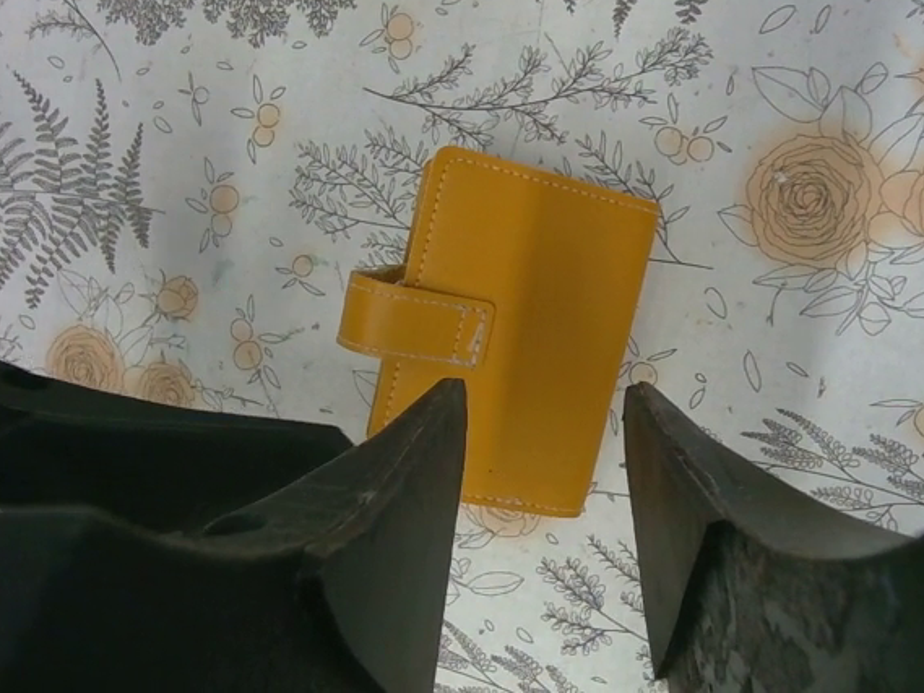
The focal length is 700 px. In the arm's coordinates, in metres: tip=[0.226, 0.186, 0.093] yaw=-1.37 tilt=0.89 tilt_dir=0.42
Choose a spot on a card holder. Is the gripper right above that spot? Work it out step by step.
Card holder: pixel (504, 307)
Going straight down, the gripper lands at: (606, 367)
Error right in the image ≈ -0.028 m
Error up in the image ≈ 0.019 m
Image right, in the arm's axes = (cos(yaw), sin(yaw)) = (cos(-1.37), sin(-1.37)) = (0.199, -0.980)
Image up, in the arm's axes = (-sin(yaw), cos(yaw)) = (0.980, 0.199)
Move = error right · image right + error up · image up = -0.028 · (0.199, -0.980) + 0.019 · (0.980, 0.199) = (0.013, 0.031) m
Goal = tip + move = (0.226, 0.186) + (0.013, 0.031) = (0.239, 0.217) m
Length of the move = √(0.013² + 0.031²) = 0.034 m
Lined up (within 0.02 m)? 0.034 ≥ 0.02, so no
